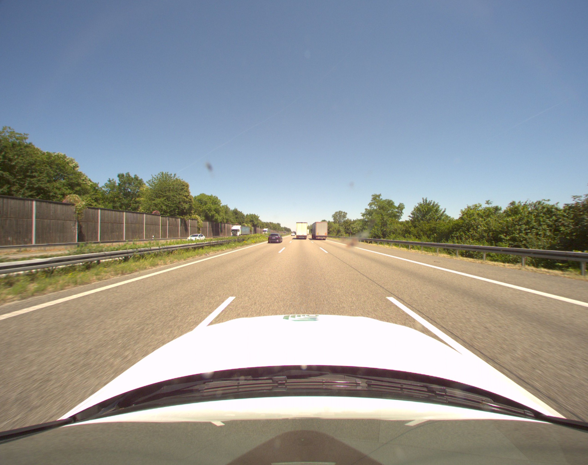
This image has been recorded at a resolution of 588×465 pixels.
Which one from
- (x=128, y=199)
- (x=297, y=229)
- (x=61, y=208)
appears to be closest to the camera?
(x=61, y=208)

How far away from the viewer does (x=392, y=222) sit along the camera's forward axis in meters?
34.5

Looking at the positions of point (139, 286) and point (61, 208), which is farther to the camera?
point (61, 208)

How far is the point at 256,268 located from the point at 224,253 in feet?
27.8

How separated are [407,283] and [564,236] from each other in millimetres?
10368

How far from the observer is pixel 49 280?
6.50 metres

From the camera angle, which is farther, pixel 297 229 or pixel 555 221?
pixel 297 229

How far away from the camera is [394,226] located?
110 feet

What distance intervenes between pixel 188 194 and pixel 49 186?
32004 millimetres

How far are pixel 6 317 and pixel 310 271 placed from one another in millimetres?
7503

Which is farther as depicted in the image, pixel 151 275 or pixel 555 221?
pixel 555 221

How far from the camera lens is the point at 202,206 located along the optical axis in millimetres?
67455

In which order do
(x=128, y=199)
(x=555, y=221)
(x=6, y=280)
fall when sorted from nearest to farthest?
(x=6, y=280) < (x=555, y=221) < (x=128, y=199)

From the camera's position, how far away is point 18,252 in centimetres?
2184

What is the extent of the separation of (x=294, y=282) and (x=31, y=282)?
300 inches

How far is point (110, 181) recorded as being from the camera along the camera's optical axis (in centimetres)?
6498

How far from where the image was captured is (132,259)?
11172 millimetres

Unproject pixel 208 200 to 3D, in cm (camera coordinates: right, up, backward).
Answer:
(-2777, 926, -6815)

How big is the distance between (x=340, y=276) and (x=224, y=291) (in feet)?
12.5

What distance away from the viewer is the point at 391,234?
31610 millimetres

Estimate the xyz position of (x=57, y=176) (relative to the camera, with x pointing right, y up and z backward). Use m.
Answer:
(-52.43, 11.74, -47.92)

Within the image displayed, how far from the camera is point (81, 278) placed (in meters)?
6.99

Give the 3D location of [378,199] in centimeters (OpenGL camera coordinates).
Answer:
(1652, 643, -4548)
